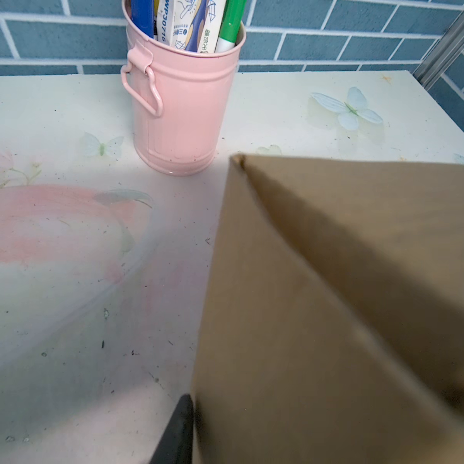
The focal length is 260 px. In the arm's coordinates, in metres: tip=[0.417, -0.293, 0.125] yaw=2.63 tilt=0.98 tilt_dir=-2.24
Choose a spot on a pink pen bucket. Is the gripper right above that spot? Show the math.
Pink pen bucket: pixel (181, 108)
Where the gripper would land: (178, 405)
Offset right in the image: about -0.019 m
Offset up in the image: about 0.206 m
Image right, in the arm's axes = (cos(yaw), sin(yaw)) = (cos(2.63), sin(2.63)) = (-0.872, 0.490)
Image up, in the arm's axes = (-sin(yaw), cos(yaw)) = (-0.490, -0.872)
Move = offset right * image right + offset up * image up = -0.019 * (-0.872, 0.490) + 0.206 * (-0.490, -0.872) = (-0.084, -0.189) m
Goal = tip + move = (0.417, -0.293) + (-0.084, -0.189) = (0.333, -0.482) m
Distance to move = sqrt((-0.084)^2 + (-0.189)^2) = 0.207 m
Lined up (within 0.02 m)? 0.207 >= 0.02, so no
